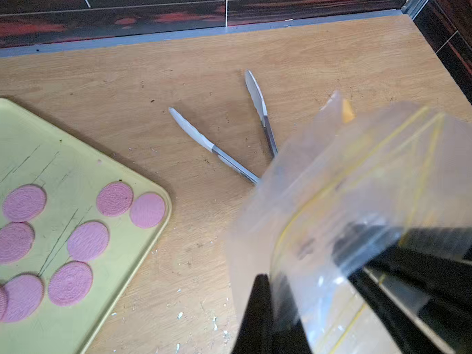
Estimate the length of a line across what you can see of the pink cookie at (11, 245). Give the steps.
True span ~ 4.2 cm
Edges: (0, 229), (21, 258)
Apparent span = sqrt((21 - 0)**2 + (258 - 229)**2) = 36 px
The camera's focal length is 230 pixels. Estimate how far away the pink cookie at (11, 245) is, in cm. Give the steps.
Depth = focal length * true span / apparent span = 230 * 4.2 / 36 = 26.8 cm
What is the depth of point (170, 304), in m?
0.27
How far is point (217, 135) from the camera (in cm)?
36.7
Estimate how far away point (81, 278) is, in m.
0.27
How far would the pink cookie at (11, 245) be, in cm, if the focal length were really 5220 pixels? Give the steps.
Depth = focal length * true span / apparent span = 5220 * 4.2 / 36 = 609.0 cm
